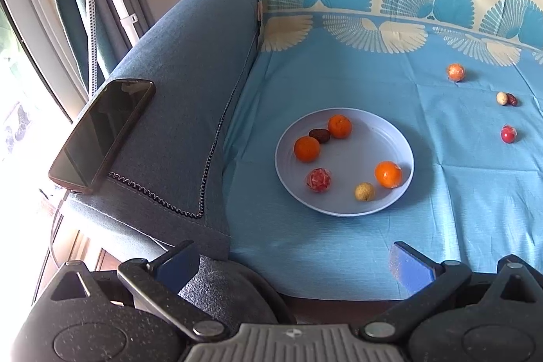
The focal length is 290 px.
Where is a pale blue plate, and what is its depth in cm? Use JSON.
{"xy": [387, 143], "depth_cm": 43.5}
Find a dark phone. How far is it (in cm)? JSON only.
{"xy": [103, 134], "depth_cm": 26.8}
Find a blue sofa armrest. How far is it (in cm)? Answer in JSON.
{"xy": [186, 76], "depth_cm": 37.8}
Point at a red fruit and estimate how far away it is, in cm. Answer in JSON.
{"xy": [507, 133], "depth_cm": 42.0}
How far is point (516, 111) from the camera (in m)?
0.47
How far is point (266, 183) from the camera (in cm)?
41.1
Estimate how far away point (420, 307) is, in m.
0.07
